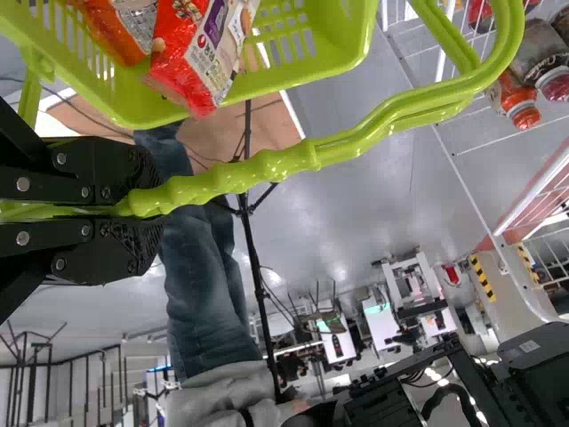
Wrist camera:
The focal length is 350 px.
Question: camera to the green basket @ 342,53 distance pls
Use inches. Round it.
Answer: 14

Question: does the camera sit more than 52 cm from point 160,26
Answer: No.

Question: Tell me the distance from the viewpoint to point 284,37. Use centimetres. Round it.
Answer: 37

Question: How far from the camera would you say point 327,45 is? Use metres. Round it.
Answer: 0.36

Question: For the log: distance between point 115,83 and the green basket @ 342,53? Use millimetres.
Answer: 224

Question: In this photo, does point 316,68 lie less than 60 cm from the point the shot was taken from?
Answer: Yes.

